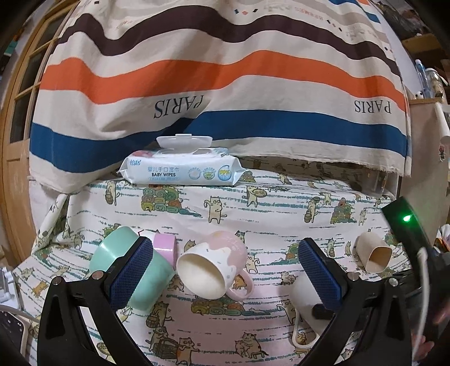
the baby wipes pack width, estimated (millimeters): 91
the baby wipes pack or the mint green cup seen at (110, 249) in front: mint green cup
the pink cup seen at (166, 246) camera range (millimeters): 258
